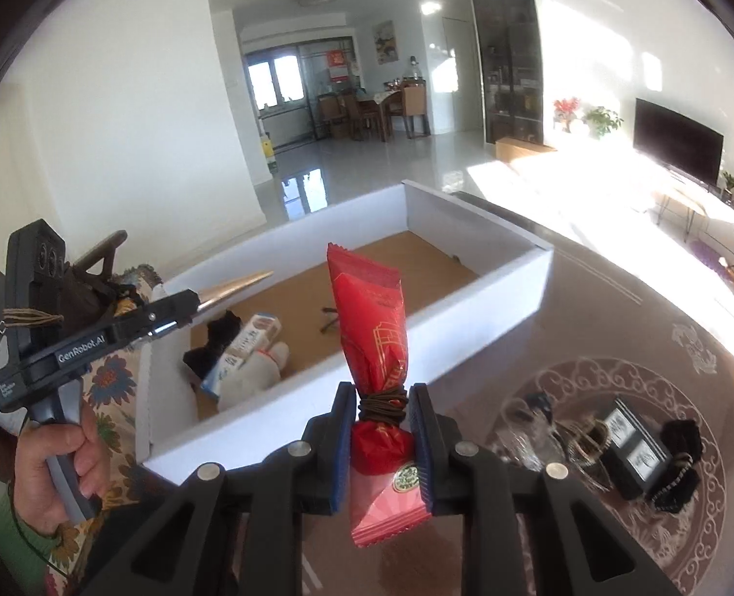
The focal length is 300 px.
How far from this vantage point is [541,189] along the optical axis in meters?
2.072

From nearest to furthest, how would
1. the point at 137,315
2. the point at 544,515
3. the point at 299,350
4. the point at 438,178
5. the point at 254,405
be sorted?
the point at 544,515 → the point at 137,315 → the point at 254,405 → the point at 299,350 → the point at 438,178

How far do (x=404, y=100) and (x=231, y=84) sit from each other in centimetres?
241.3

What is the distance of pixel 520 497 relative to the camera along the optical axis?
5.7 cm

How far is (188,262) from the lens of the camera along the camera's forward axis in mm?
2009

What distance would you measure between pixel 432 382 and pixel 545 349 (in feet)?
0.497

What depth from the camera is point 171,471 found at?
0.645 ft

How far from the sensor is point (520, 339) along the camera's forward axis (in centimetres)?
33.7

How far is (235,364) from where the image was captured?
0.333 metres

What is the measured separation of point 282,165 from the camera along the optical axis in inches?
156.11

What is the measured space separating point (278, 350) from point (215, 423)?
16.5 centimetres

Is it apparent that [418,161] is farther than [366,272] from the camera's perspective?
Yes

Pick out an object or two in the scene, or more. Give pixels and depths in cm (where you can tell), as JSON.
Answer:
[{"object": "shiny brown table", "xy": [594, 332], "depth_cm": 31.9}, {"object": "black box", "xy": [630, 443]}, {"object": "black scrunchie", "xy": [681, 443]}]

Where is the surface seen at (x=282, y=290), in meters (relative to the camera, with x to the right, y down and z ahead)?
(-0.145, -0.013, 0.497)

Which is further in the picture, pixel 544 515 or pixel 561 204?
pixel 561 204

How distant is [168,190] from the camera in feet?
5.377

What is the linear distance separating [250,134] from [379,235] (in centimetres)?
342.3

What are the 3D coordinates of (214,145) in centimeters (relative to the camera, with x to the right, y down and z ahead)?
(-106.4, -106.7, 168.3)
